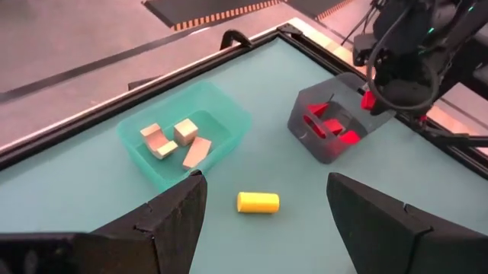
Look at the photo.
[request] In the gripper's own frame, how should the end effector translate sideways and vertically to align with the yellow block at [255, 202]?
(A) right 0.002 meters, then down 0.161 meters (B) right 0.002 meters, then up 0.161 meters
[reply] (A)
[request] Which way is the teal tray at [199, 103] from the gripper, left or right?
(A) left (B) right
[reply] (A)
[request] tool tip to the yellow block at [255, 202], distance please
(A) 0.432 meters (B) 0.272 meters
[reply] (B)
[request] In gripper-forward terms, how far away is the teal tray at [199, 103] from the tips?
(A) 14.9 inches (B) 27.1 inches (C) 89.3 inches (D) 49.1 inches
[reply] (A)
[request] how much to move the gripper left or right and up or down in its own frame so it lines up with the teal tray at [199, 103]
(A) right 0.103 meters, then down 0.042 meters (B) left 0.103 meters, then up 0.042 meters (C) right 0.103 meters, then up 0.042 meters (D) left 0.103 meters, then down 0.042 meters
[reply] (D)
